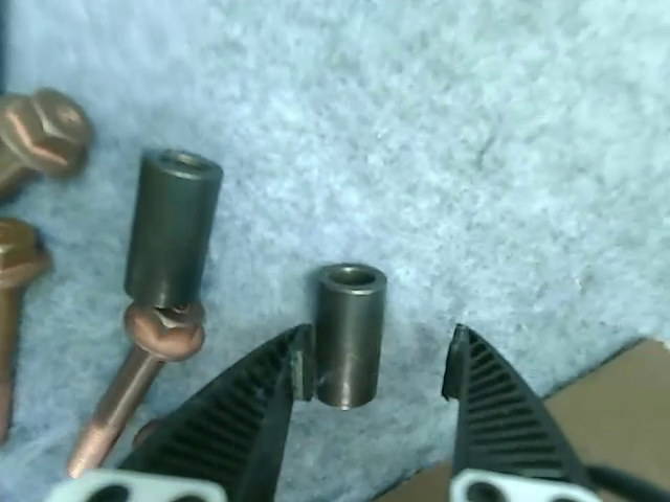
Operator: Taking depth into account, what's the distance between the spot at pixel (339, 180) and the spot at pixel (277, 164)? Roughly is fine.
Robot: 16 mm
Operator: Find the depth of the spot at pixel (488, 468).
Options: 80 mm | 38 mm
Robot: 80 mm
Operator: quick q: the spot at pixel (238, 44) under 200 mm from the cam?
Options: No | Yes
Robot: Yes
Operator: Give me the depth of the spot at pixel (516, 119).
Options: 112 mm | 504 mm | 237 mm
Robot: 112 mm
